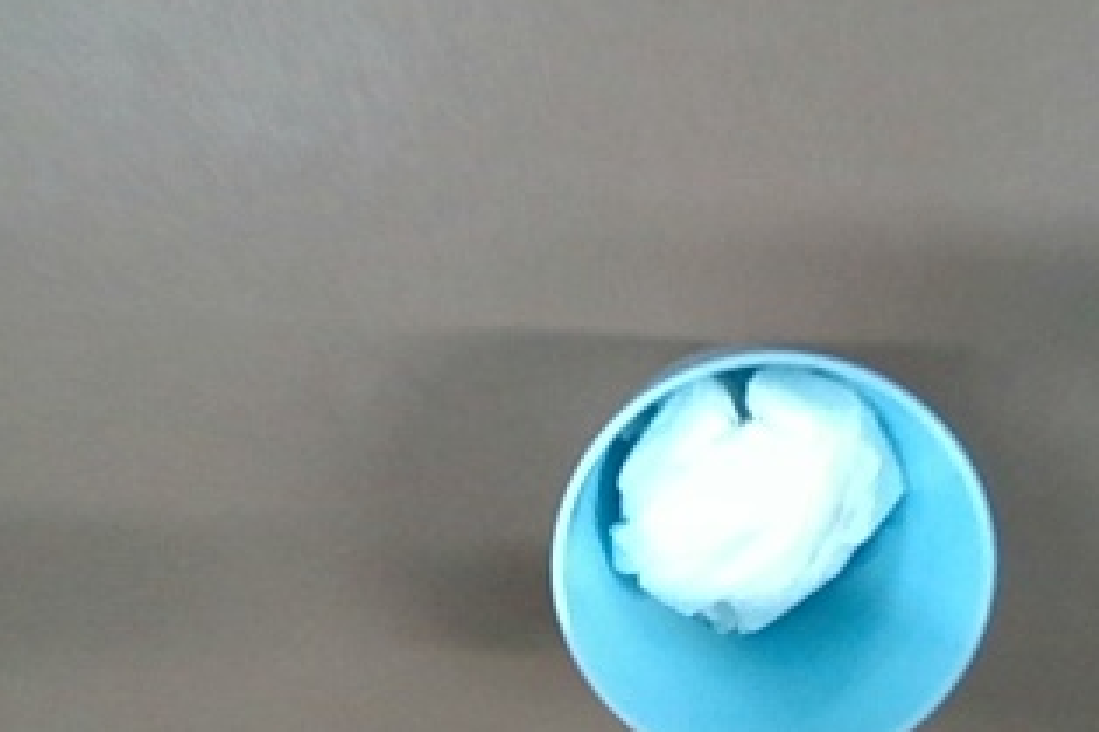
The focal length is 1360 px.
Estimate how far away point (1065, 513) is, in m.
0.32
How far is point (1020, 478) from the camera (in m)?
0.32
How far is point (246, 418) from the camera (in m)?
0.32
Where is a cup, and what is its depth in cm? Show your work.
Location: (862, 653)
Endpoints: (622, 717), (929, 410)
Size in pixels = sqrt((929 - 622)**2 + (717 - 410)**2) = 434 px
Real size ~ 8.0 cm
Distance = focal length * real size / size in pixels = 1360 * 8.0 / 434 = 25.1 cm
